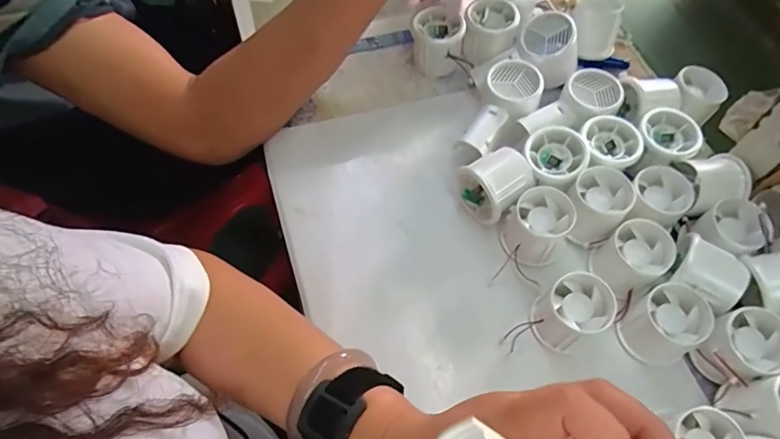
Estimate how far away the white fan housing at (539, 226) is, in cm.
42.4
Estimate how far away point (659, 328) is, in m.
0.368
